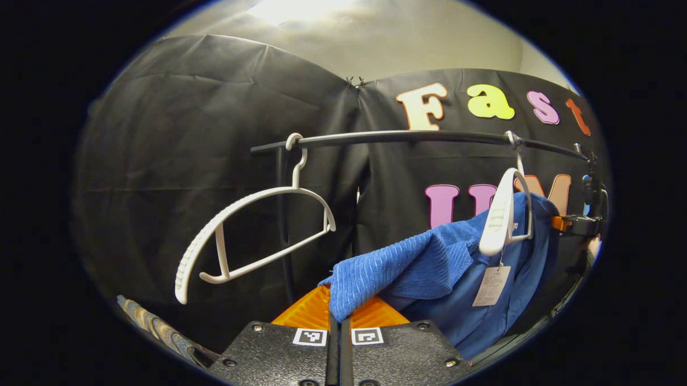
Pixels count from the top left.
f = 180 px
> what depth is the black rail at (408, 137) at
9 inches
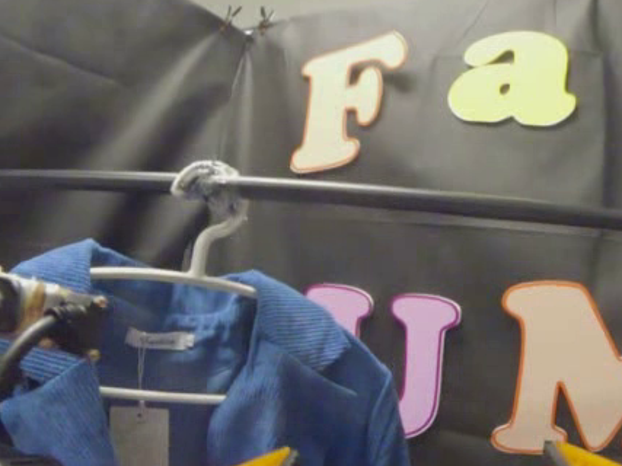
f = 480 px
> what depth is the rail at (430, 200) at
13 inches
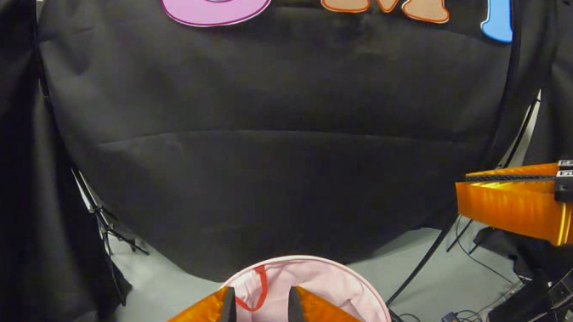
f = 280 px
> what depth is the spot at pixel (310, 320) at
4 inches
